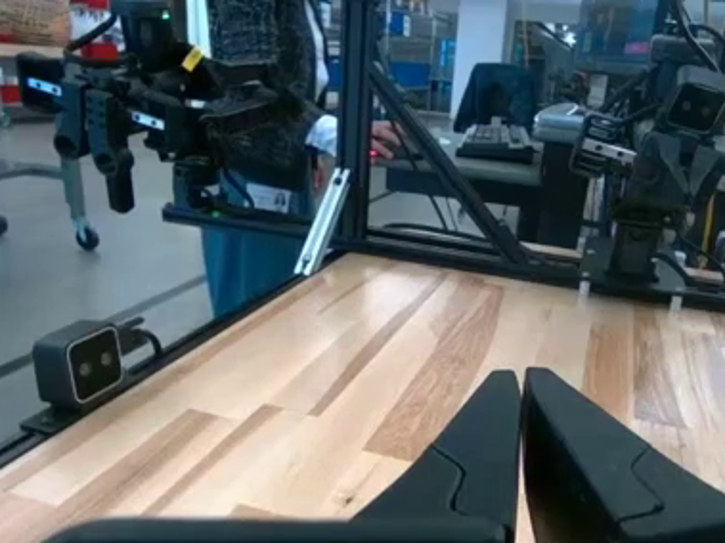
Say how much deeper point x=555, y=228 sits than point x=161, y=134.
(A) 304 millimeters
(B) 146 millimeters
(A) 304 millimeters
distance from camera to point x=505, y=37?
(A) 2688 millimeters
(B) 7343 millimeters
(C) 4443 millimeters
(C) 4443 millimeters
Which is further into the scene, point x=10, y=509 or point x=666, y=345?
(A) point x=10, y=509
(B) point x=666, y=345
(B) point x=666, y=345
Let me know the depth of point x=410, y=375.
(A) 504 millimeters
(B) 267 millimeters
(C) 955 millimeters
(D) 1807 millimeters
(A) 504 millimeters
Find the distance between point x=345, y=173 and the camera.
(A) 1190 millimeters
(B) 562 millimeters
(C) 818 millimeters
(C) 818 millimeters
